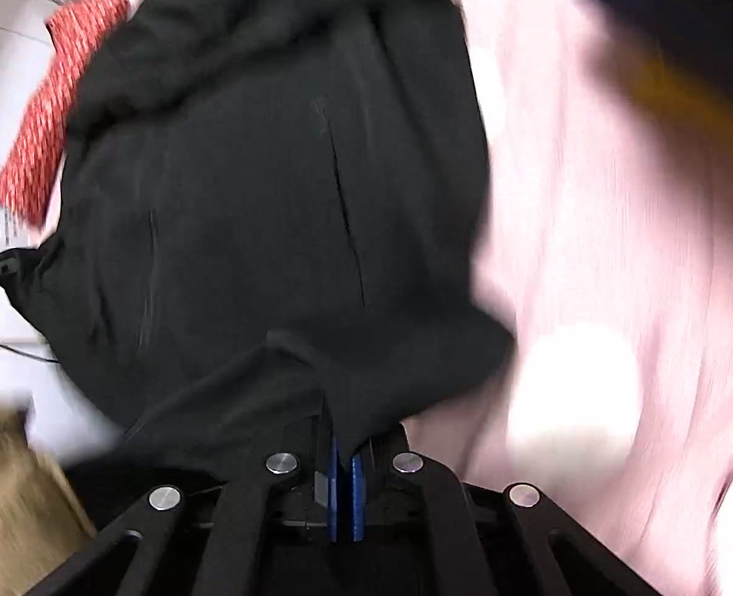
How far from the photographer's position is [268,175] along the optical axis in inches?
9.04

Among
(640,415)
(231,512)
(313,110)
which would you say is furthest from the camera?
(313,110)

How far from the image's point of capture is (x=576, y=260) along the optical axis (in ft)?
0.60

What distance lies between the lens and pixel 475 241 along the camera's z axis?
0.676 feet

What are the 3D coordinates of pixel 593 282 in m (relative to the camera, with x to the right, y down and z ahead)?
(0.124, -0.008, 0.177)

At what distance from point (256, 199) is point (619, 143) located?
230 mm

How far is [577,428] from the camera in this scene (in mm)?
176

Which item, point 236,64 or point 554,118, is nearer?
point 554,118

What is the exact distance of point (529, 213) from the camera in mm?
192

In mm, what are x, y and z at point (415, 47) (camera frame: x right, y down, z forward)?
(36, -168, 211)

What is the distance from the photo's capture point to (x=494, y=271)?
200 mm

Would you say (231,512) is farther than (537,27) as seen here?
No

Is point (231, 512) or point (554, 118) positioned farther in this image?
point (554, 118)

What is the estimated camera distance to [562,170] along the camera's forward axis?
0.603 feet

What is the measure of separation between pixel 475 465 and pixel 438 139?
19.2 cm

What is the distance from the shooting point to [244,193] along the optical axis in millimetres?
234

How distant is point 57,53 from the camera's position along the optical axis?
1.294 ft

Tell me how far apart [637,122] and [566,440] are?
0.612 ft

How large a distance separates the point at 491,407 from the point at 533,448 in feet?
0.12

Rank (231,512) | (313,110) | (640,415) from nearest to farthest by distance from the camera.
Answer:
(231,512), (640,415), (313,110)

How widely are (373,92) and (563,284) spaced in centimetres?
15.9

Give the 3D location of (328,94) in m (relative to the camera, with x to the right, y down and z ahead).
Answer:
(-0.023, -0.134, 0.221)

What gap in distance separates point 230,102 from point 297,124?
6.9 centimetres
